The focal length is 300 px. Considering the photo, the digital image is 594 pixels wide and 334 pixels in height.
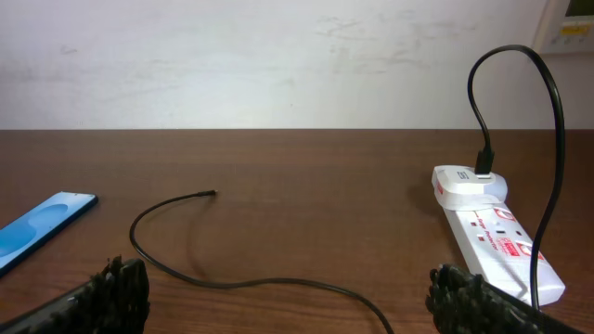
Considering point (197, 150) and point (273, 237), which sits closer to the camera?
point (273, 237)

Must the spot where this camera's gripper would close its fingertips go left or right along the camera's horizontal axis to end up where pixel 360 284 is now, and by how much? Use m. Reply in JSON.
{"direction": "right", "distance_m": 0.065}

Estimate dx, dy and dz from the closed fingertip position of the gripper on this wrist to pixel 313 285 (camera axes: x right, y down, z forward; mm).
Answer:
(19, 82, 199)

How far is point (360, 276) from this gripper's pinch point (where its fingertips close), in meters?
0.230

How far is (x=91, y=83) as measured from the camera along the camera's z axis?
636 mm

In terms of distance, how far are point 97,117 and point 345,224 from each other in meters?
0.618

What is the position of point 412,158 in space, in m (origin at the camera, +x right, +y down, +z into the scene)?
(0.198, -0.013, 0.504)

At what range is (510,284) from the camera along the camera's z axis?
0.845 feet

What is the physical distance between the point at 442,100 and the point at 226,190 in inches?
17.12

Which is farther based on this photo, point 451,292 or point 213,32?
point 213,32

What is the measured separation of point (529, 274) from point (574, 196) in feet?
0.707

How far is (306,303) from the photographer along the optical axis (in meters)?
0.277

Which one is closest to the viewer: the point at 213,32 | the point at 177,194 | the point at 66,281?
the point at 66,281

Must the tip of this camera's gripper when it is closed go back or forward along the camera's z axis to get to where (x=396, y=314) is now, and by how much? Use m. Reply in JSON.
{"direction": "forward", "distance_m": 0.168}

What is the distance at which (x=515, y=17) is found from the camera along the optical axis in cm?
49.6

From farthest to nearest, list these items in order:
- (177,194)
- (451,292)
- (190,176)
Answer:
1. (190,176)
2. (177,194)
3. (451,292)

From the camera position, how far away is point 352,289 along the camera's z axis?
289 millimetres

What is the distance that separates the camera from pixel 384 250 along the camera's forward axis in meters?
0.329

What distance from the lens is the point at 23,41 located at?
60.7 centimetres

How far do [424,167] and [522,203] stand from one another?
134 mm

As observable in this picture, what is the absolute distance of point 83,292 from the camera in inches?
2.73

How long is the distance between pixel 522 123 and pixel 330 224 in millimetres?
468

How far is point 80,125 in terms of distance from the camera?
690mm

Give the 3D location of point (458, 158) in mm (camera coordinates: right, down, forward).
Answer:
(271, -13, 497)

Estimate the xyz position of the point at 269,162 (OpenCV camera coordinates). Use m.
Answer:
(-0.042, -0.005, 0.513)

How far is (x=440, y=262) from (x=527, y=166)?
27.7 centimetres

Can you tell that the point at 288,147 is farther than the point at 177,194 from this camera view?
Yes
